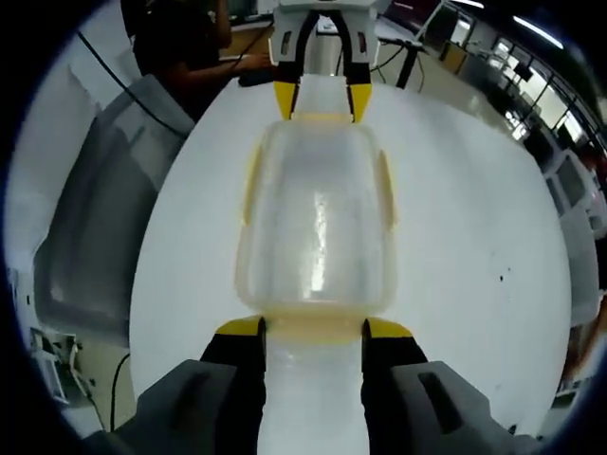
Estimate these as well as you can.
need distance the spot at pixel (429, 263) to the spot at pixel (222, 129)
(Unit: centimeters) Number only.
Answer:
40.4
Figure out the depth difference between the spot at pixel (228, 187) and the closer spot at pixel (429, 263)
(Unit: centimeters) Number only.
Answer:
3.6
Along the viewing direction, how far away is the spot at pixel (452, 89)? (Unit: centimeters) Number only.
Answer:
204.4
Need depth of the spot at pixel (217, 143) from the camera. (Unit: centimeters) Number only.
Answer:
29.9
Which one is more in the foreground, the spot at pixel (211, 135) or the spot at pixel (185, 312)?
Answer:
spot at pixel (185, 312)
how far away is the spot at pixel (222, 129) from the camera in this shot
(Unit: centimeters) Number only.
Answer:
31.4
